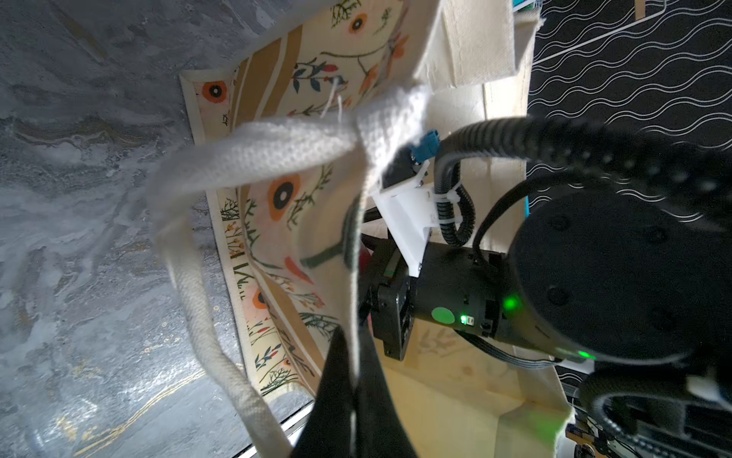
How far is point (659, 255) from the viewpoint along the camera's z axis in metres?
0.084

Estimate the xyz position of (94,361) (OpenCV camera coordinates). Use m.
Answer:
(-0.228, 0.115, 0.219)

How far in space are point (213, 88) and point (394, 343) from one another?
0.326 m

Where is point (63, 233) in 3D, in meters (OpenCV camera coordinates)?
(-0.253, 0.012, 0.216)

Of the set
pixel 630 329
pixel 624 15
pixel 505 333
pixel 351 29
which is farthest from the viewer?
pixel 624 15

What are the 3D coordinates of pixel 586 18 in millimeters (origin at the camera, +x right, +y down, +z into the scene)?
(551, -454, 622)

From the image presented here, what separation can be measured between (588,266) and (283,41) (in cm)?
18.4

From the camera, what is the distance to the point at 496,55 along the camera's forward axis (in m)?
0.149

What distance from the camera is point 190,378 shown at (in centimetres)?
25.8

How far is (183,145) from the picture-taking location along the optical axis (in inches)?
10.97

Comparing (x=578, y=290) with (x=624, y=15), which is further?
(x=624, y=15)

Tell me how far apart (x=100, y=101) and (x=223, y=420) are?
12.66 inches

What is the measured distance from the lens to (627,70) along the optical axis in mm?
579

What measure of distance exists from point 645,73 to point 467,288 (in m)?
0.769

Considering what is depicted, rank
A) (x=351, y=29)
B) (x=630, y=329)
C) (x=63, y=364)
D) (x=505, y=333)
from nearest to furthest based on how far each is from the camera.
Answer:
1. (x=630, y=329)
2. (x=351, y=29)
3. (x=505, y=333)
4. (x=63, y=364)

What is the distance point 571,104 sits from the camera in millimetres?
659

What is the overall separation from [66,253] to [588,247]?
35.4cm

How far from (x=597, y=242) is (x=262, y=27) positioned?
1.419 ft

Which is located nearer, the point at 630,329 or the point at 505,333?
the point at 630,329

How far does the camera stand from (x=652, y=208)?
0.285 feet

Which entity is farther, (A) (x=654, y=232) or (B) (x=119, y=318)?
(B) (x=119, y=318)

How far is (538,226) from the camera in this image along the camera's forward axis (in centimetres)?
9.9

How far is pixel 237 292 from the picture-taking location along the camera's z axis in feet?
0.970
